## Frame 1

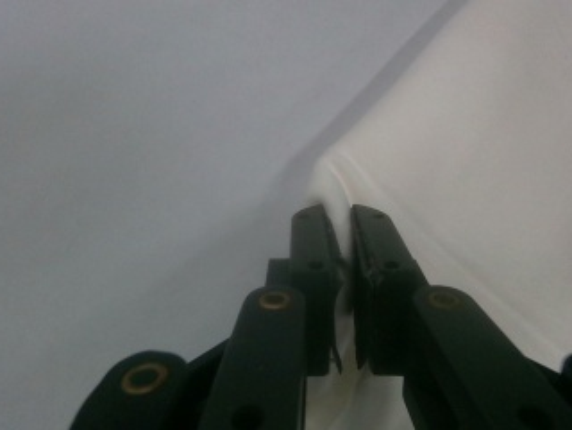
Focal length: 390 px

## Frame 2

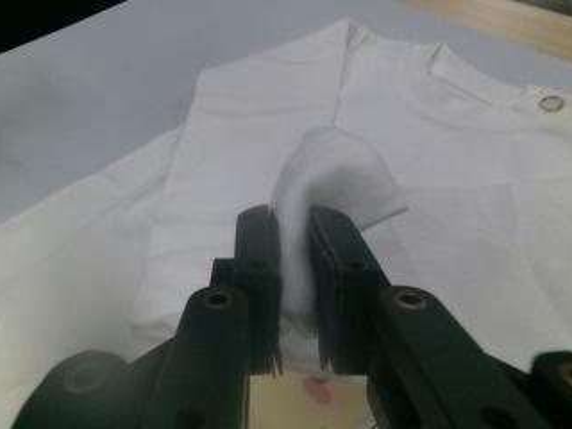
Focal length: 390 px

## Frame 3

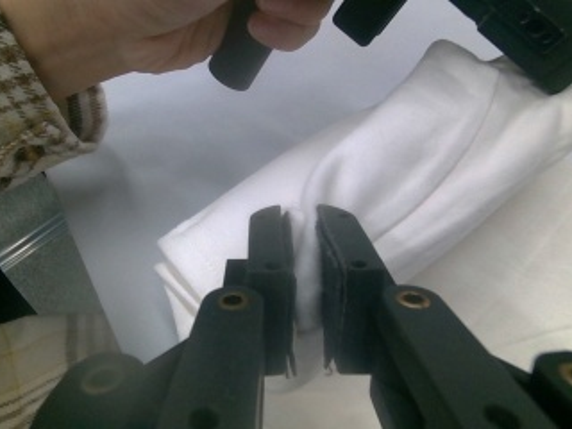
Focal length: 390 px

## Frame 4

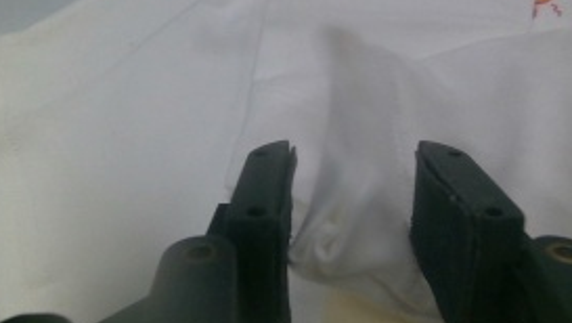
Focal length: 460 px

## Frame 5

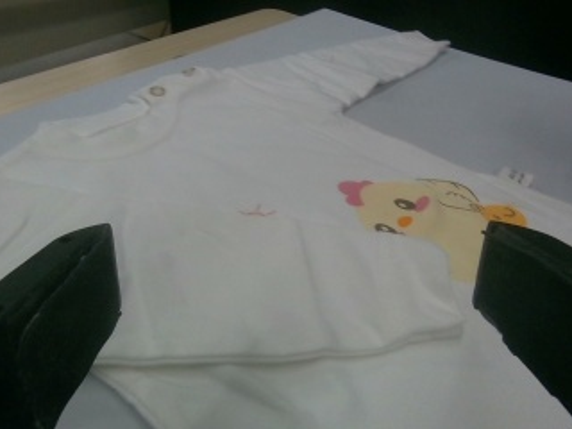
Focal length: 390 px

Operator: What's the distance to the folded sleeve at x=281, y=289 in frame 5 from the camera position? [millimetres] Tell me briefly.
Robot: Depth: 200 millimeters.
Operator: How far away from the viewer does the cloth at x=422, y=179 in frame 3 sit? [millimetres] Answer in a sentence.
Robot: That's 109 millimeters.
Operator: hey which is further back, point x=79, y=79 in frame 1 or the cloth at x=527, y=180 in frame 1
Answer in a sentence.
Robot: I'd go with the cloth at x=527, y=180 in frame 1.
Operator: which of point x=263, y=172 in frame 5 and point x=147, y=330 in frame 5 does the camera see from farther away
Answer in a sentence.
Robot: Point x=263, y=172 in frame 5 is more distant.
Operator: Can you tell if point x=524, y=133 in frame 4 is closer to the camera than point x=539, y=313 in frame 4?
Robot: No
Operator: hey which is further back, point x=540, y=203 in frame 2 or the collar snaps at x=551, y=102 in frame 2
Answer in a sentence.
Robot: The collar snaps at x=551, y=102 in frame 2 is further away.
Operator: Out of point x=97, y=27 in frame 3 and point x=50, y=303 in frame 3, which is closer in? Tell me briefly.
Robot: point x=97, y=27 in frame 3
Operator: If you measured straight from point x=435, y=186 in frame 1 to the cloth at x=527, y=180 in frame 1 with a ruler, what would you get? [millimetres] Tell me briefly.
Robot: 47 millimeters
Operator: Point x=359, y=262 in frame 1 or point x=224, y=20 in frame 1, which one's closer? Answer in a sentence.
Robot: Point x=359, y=262 in frame 1 is the nearer one.
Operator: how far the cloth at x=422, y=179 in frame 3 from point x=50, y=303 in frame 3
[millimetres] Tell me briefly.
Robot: Just about 1207 millimeters.
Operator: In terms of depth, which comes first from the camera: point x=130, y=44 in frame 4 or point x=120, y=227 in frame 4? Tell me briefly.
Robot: Looks like point x=120, y=227 in frame 4.
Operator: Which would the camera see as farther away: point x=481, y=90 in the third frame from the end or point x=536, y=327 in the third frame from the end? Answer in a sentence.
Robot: Point x=536, y=327 in the third frame from the end lies farther out.
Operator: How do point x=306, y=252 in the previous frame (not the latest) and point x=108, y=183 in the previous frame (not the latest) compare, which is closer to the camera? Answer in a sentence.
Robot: Point x=306, y=252 in the previous frame (not the latest) is the nearer one.
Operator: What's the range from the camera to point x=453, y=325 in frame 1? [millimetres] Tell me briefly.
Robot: Estimated at 61 millimeters.
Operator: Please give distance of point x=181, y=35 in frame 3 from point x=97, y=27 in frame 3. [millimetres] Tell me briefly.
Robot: Around 34 millimeters, point to point.
